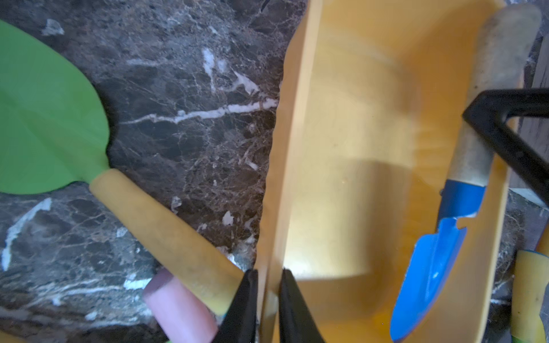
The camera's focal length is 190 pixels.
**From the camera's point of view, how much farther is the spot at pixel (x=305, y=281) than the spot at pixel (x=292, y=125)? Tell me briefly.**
Depth difference is 7.9 cm.

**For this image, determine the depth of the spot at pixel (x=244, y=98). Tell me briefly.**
Estimated at 14.1 cm.

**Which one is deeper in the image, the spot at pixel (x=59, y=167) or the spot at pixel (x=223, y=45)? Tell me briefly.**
The spot at pixel (x=223, y=45), by depth.

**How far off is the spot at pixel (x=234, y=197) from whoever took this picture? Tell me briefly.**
Depth: 14.3 cm.

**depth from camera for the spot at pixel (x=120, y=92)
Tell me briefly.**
11.9 cm, roughly.

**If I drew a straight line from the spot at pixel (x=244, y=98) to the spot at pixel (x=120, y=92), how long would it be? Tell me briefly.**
roughly 7.7 cm

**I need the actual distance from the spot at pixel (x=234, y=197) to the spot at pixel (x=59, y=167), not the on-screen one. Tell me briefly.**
Looks like 10.1 cm.

